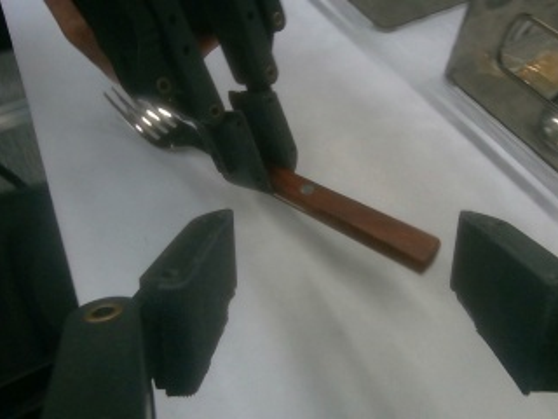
* **Euclidean the spot at (311, 89)–the spot at (487, 283) (centimetres):** 18.9
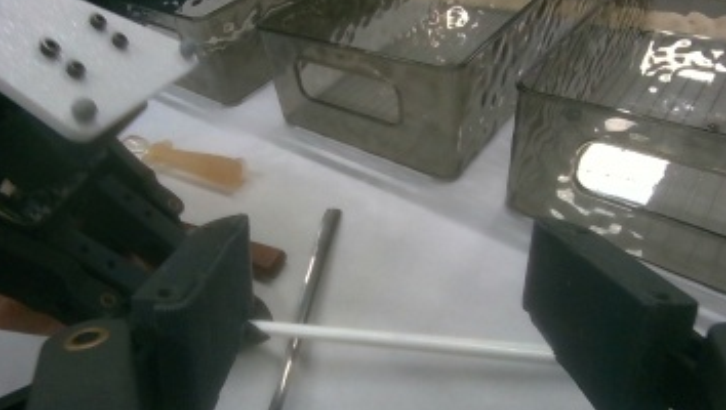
* **Euclidean the spot at (70, 152)–the spot at (366, 261) (centimetres):** 14.7
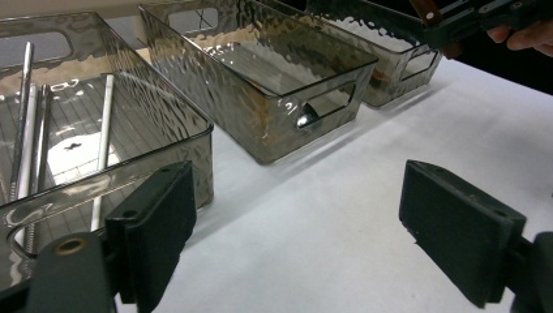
* **Euclidean the spot at (90, 123)–the spot at (178, 283) (centimetres):** 20.3
